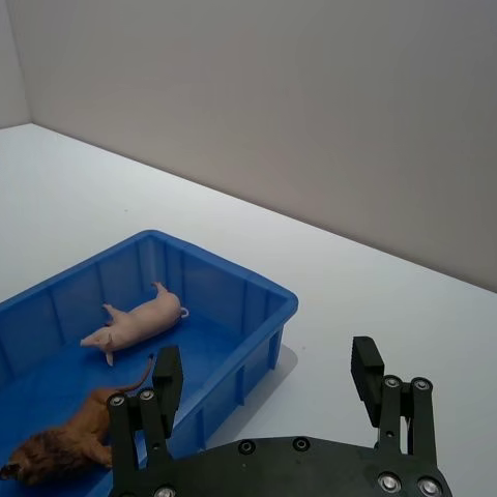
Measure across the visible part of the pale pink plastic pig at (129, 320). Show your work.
Actual span ≈ 8.5 cm
Edge pixels: (90, 346), (172, 293)
Apparent span = sqrt((172 - 90)^2 + (346 - 293)^2) = 98 px
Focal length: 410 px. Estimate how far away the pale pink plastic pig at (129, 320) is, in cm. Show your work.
Distance from the camera = focal length * actual span / apparent span = 410 * 8.5 / 98 = 35.6 cm
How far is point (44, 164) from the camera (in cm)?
70.1
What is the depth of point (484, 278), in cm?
48.7
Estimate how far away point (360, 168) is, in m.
0.517
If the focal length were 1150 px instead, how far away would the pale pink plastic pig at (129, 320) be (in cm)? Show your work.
Distance from the camera = focal length * actual span / apparent span = 1150 * 8.5 / 98 = 99.7 cm
